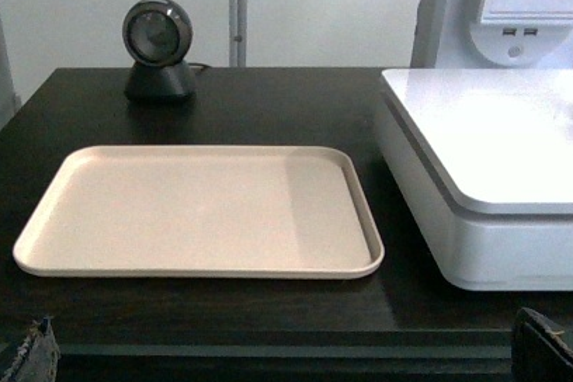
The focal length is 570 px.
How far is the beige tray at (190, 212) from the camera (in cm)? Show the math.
Actual span ≈ 30.1 cm
Opposite edges: (34, 212), (370, 212)
Span in the image = 370 − 34 = 336 px
Distance from the camera = focal length × actual span ÷ span in the image = 570 × 30.1 ÷ 336 = 51.1 cm
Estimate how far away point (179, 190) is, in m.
0.562
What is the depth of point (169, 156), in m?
0.623
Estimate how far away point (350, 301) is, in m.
0.418
